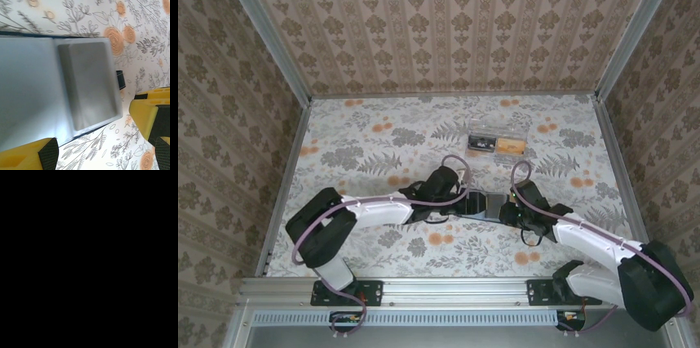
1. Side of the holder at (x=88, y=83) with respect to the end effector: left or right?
Left.
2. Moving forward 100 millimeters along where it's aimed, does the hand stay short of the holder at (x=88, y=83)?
No.
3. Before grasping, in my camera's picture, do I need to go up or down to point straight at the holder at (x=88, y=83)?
Up.
